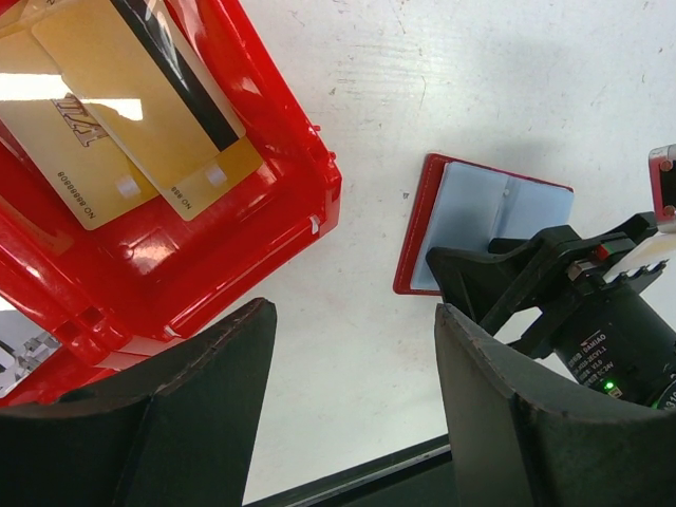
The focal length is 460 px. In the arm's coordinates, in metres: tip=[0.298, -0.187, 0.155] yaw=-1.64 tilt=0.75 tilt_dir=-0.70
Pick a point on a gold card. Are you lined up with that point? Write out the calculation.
Gold card: at (11, 71)
Where the gripper would land, going straight down: (257, 233)
Gap right in the image ≈ -0.097 m
Gap up in the image ≈ 0.080 m
Image right, in the arm's axes = (cos(yaw), sin(yaw)) = (cos(-1.64), sin(-1.64)) = (-0.069, -0.998)
Image up, in the arm's axes = (-sin(yaw), cos(yaw)) = (0.998, -0.069)
Move = gap right × image right + gap up × image up = -0.097 × (-0.069, -0.998) + 0.080 × (0.998, -0.069) = (0.087, 0.091) m
New position = tip + move = (0.298, -0.187) + (0.087, 0.091) = (0.385, -0.096) m
Distance to move = √(0.087² + 0.091²) = 0.126 m
Lined up (within 0.02 m)? 0.126 ≥ 0.02, so no
